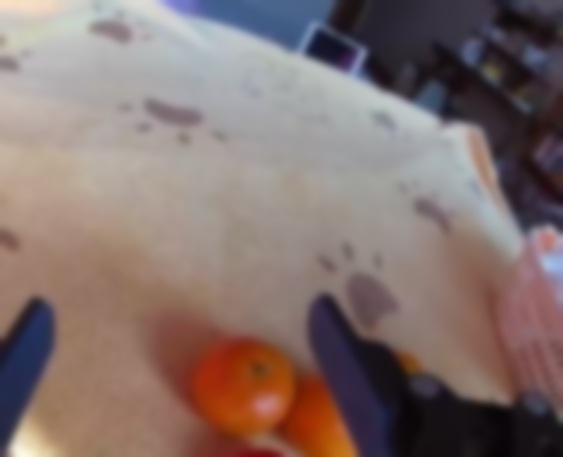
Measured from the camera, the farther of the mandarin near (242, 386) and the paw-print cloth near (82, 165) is the paw-print cloth.
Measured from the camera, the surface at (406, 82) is 341 cm away.
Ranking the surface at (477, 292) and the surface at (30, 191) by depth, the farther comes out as the surface at (477, 292).
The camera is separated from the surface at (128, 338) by 16 cm.
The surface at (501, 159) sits 221 cm from the camera.
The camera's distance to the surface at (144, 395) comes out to 15 cm.
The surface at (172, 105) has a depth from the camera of 29 cm.
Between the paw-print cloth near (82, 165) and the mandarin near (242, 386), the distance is 14 cm.
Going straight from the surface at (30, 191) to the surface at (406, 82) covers 368 cm.
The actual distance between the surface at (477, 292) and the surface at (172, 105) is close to 29 cm.
